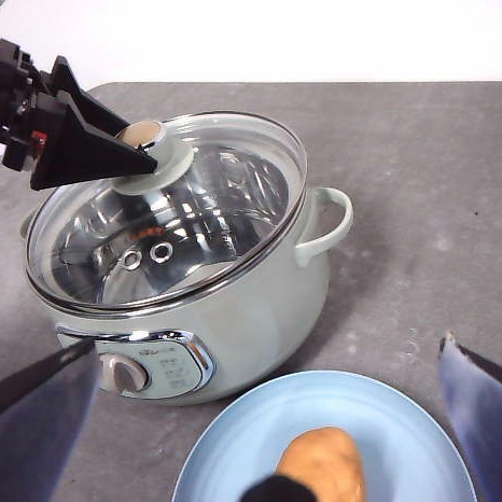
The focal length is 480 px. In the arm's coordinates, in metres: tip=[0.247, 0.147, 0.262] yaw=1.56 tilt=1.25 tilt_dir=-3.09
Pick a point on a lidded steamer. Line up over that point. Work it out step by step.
Lidded steamer: pixel (240, 303)
Going straight down, the gripper lands: below the picture
Offset right in the picture: about -0.043 m
Offset up in the picture: about 0.155 m
Picture right, in the arm's axes = (cos(yaw), sin(yaw)) = (cos(1.56), sin(1.56)) = (0.011, 1.000)
Picture up, in the arm's axes = (-sin(yaw), cos(yaw)) = (-1.000, 0.011)
Move = offset right * picture right + offset up * picture up = -0.043 * (0.011, 1.000) + 0.155 * (-1.000, 0.011) = (-0.155, -0.041) m
Target = tip + move = (0.247, 0.147) + (-0.155, -0.041) = (0.092, 0.106) m
Length of the move = sqrt((-0.155)^2 + (-0.041)^2) = 0.160 m
Lined up already (within 0.02 m)? 0.160 >= 0.02, so no
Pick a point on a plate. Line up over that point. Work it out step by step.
Plate: pixel (228, 452)
Going straight down, the gripper lands: below the picture
Offset right in the picture: about -0.071 m
Offset up in the picture: about 0.103 m
Picture right, in the arm's axes = (cos(yaw), sin(yaw)) = (cos(1.56), sin(1.56)) = (0.011, 1.000)
Picture up, in the arm's axes = (-sin(yaw), cos(yaw)) = (-1.000, 0.011)
Move = offset right * picture right + offset up * picture up = -0.071 * (0.011, 1.000) + 0.103 * (-1.000, 0.011) = (-0.104, -0.070) m
Target = tip + move = (0.247, 0.147) + (-0.104, -0.070) = (0.143, 0.077) m
Length of the move = sqrt((-0.104)^2 + (-0.070)^2) = 0.125 m
Lined up already (within 0.02 m)? 0.125 >= 0.02, so no
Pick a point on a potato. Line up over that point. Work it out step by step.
Potato: pixel (321, 475)
Going straight down, the gripper lands: below the picture
Offset right in the picture: about 0.000 m
Offset up in the picture: about 0.056 m
Picture right, in the arm's axes = (cos(yaw), sin(yaw)) = (cos(1.56), sin(1.56)) = (0.011, 1.000)
Picture up, in the arm's axes = (-sin(yaw), cos(yaw)) = (-1.000, 0.011)
Move = offset right * picture right + offset up * picture up = 0.000 * (0.011, 1.000) + 0.056 * (-1.000, 0.011) = (-0.056, 0.001) m
Target = tip + move = (0.247, 0.147) + (-0.056, 0.001) = (0.191, 0.148) m
Length of the move = sqrt((-0.056)^2 + 0.001^2) = 0.056 m
Lined up already (within 0.02 m)? 0.056 >= 0.02, so no
